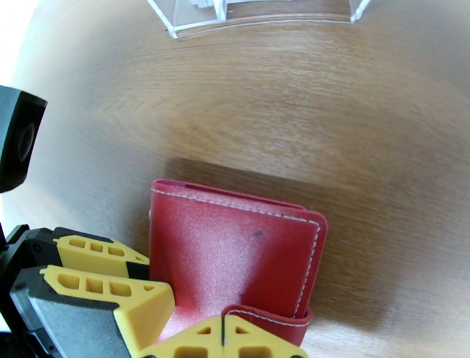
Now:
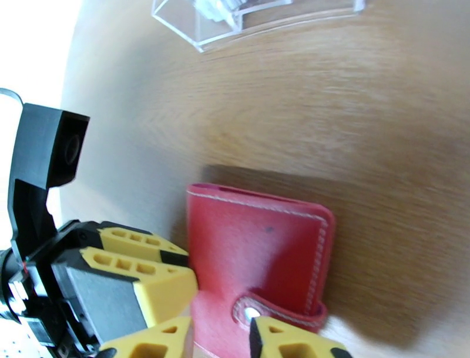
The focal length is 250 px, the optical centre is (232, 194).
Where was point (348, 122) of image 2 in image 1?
[334, 124]
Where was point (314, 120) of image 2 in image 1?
[297, 119]
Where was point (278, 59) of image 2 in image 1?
[263, 54]
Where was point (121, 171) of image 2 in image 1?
[70, 164]
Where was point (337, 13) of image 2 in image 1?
[332, 18]
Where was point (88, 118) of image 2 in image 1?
[46, 102]
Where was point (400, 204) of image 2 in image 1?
[381, 206]
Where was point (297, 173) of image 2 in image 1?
[275, 173]
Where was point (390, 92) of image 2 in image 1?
[378, 100]
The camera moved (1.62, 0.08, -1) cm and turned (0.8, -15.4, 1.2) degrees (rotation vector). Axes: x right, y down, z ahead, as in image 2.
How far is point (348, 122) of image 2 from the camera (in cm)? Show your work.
Same point in image 1: (334, 124)
Lens distortion: too large to triangulate
Depth by eye ≈ 8.5 cm
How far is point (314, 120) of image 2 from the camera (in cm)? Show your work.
Same point in image 1: (297, 119)
Lens distortion: too large to triangulate
Depth by eye ≈ 9.4 cm
